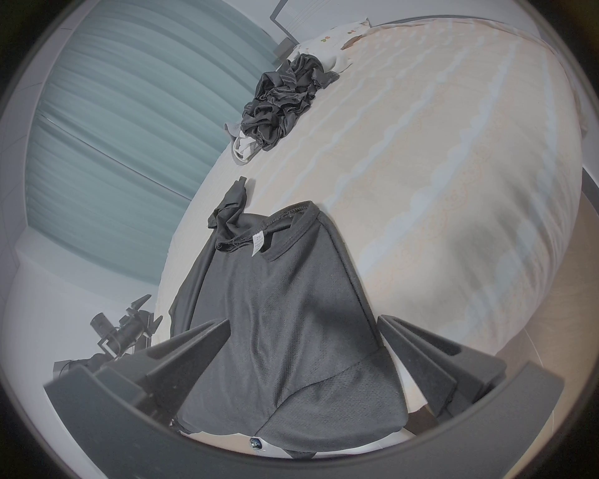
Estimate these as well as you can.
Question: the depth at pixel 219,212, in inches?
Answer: 11.7 in

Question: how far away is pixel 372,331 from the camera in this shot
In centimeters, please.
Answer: 9.1 cm

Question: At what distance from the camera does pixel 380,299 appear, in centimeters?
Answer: 10.0 cm

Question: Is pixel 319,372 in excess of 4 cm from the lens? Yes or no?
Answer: yes

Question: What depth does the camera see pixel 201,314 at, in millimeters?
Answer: 270 mm

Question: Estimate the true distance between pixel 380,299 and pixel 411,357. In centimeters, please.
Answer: 4.9 cm

